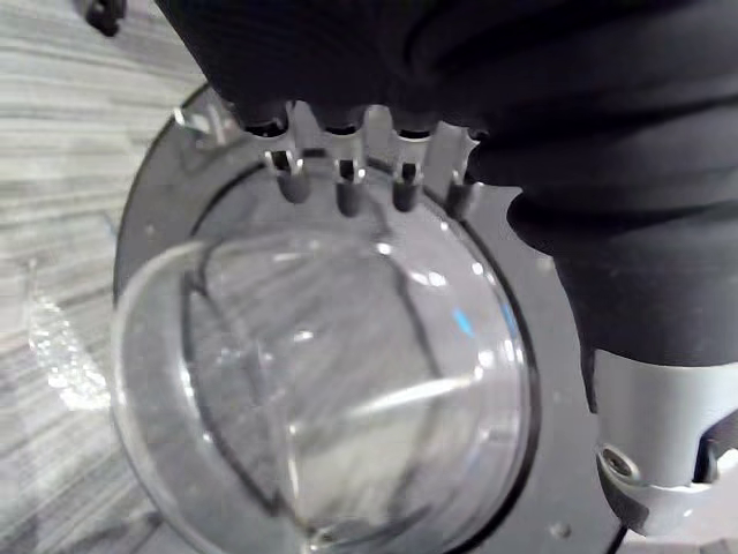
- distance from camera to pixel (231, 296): 0.206 m
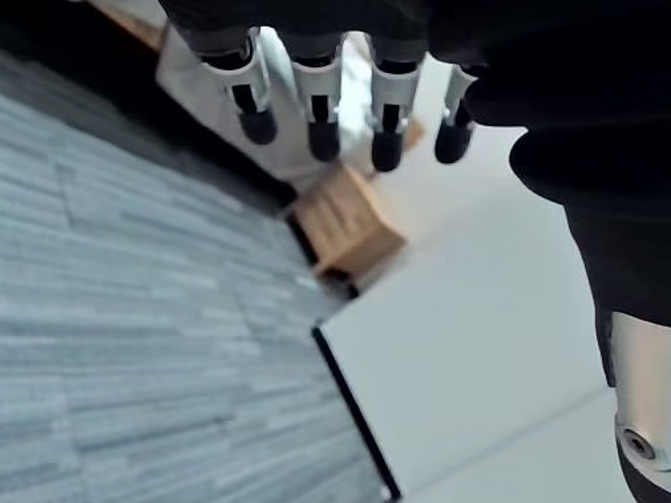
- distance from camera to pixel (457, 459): 1.216 m
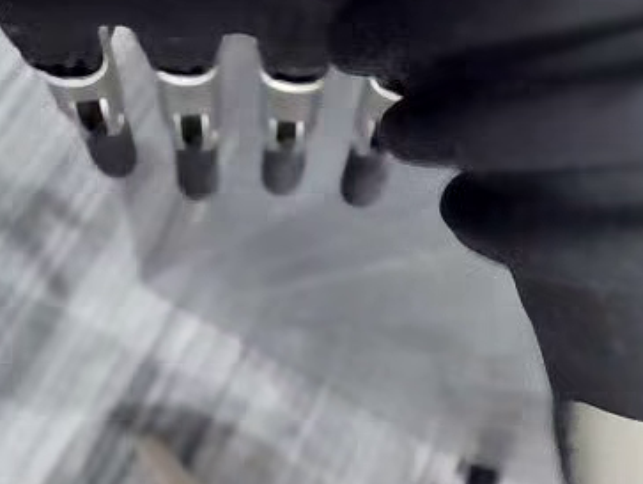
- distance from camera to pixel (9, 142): 0.533 m
